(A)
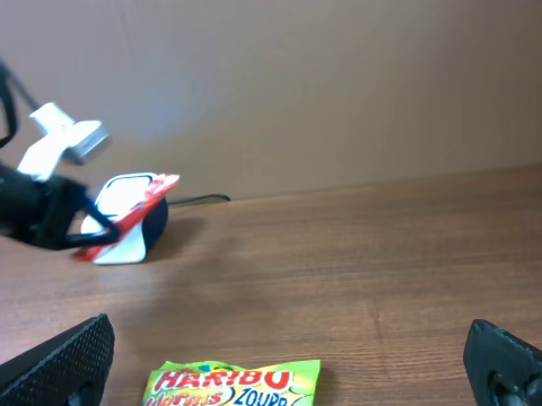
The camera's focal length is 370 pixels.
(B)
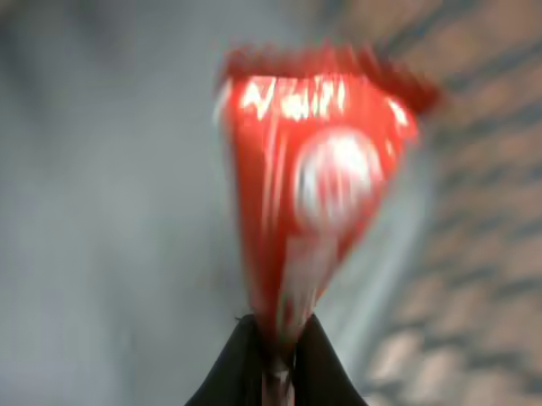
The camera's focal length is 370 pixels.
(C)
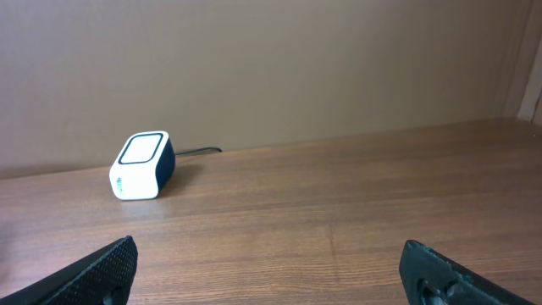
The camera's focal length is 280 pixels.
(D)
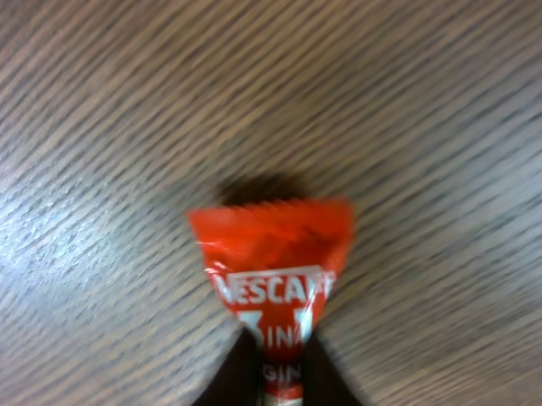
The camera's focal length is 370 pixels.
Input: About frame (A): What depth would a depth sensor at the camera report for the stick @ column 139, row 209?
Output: It's 49.3 centimeters away.
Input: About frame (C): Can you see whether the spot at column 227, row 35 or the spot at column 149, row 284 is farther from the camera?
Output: That would be the spot at column 227, row 35.
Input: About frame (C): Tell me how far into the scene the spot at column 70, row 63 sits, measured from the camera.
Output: Somewhere near 56.5 centimeters.
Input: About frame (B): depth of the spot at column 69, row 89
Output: 15.2 centimeters or so.
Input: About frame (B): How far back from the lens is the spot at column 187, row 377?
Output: Approximately 16.9 centimeters.
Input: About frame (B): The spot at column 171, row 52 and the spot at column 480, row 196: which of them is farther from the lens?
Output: The spot at column 480, row 196 is farther.
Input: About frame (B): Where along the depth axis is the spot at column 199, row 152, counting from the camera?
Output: Around 17.3 centimeters.
